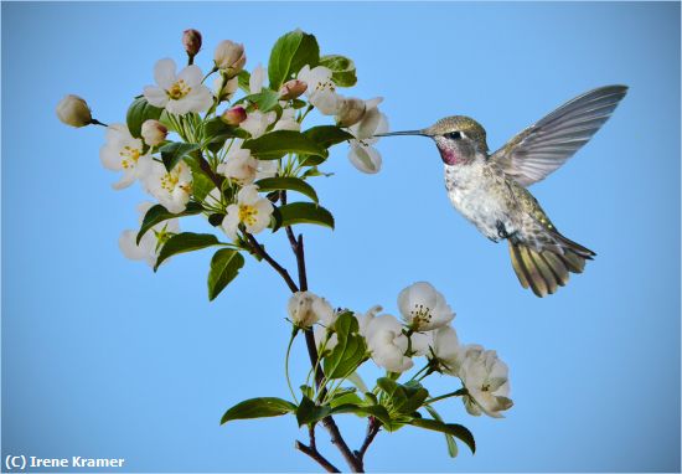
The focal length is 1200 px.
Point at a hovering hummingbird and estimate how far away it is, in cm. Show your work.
Location: (510, 180)
Opposite edges: (520, 282), (527, 128)
Apparent size = sqrt((527 - 520)^2 + (282 - 128)^2) = 154 px
True size: about 6.7 cm
Depth = focal length * true size / apparent size = 1200 * 6.7 / 154 = 52.2 cm
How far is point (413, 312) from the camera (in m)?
0.395
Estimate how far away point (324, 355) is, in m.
0.388
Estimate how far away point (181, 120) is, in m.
0.386
